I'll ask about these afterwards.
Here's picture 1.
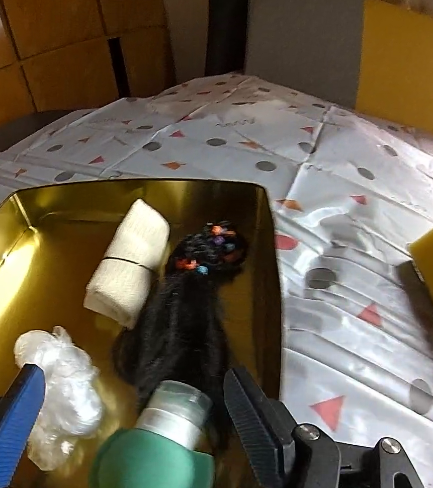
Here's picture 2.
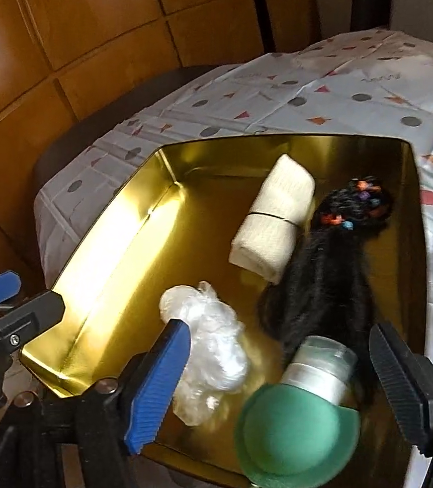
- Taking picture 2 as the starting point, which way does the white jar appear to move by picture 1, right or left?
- left
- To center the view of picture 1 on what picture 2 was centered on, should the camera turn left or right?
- left
